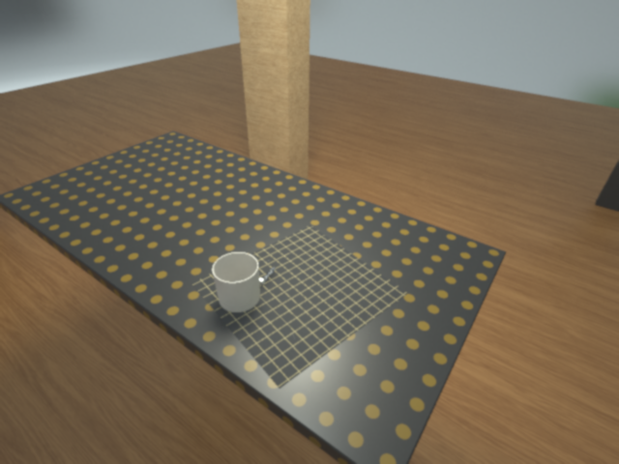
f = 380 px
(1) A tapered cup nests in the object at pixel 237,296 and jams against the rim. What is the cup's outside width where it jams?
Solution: 7 cm.
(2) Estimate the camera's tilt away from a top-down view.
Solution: 53 degrees.
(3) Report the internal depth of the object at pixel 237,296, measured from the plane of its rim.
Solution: 7 cm.
